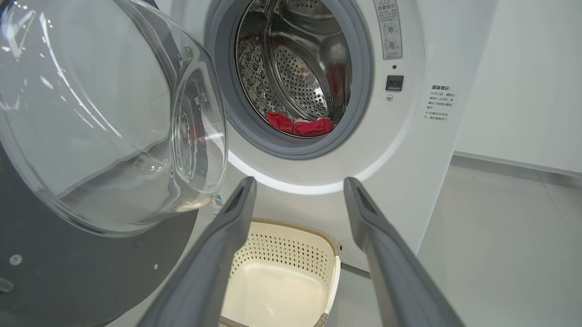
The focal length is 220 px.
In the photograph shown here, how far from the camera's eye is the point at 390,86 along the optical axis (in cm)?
31.9

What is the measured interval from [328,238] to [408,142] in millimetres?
258

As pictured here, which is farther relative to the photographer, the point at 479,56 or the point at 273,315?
the point at 273,315

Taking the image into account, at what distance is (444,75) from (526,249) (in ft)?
2.13

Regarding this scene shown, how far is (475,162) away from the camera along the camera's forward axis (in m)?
0.93

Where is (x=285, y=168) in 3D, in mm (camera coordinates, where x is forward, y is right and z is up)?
(494, -10, 20)

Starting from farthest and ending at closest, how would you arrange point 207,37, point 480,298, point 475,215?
1. point 475,215
2. point 480,298
3. point 207,37

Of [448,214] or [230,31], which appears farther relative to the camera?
[448,214]

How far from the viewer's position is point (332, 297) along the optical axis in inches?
14.92

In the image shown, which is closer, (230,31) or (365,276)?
(230,31)

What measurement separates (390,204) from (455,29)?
27.1 cm

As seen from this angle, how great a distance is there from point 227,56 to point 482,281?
79.1 cm

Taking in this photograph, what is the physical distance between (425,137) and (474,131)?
68.0cm

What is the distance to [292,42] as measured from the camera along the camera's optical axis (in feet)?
2.32

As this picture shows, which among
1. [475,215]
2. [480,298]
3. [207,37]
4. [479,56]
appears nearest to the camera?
[479,56]

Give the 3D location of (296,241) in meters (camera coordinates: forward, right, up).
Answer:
(0.543, 0.015, -0.155)

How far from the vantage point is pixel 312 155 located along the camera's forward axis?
17.23 inches

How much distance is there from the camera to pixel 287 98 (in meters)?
0.81

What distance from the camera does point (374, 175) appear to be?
38.9 cm

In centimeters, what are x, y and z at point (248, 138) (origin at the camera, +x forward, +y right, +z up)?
(49.2, -9.0, 8.6)

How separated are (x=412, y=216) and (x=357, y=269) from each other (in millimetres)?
252

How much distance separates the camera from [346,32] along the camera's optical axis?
0.30 meters

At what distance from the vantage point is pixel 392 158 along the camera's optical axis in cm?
35.8
